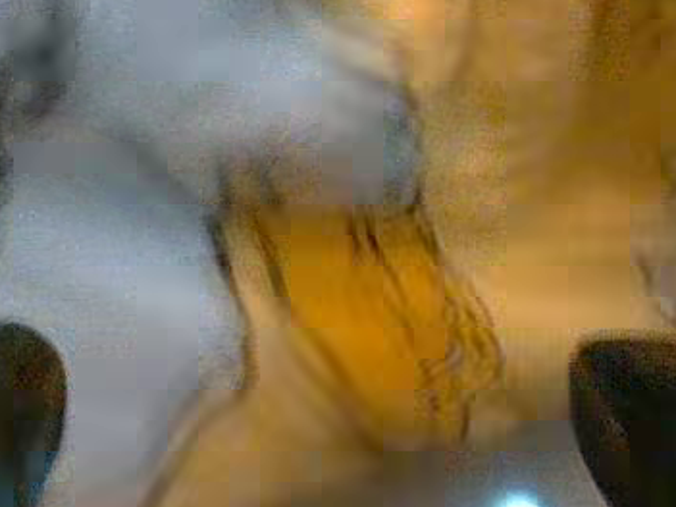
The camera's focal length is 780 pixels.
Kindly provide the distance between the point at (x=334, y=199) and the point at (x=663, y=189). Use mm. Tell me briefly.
The estimated distance from the point at (x=663, y=189) to the point at (x=334, y=199) is 124 millimetres.
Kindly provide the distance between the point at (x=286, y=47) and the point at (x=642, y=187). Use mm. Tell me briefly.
The estimated distance from the point at (x=642, y=187) to the point at (x=286, y=47) is 150 millimetres.
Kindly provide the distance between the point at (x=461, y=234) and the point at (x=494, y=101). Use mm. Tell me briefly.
The estimated distance from the point at (x=494, y=101) to the point at (x=461, y=234) is 57 millimetres.
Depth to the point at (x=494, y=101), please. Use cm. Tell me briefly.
The estimated depth of the point at (x=494, y=101) from the camera is 27.1 centimetres.
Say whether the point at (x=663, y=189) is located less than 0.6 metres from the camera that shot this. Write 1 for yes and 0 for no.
1
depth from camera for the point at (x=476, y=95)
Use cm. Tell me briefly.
Looking through the camera, the point at (x=476, y=95) is about 26.7 centimetres away.
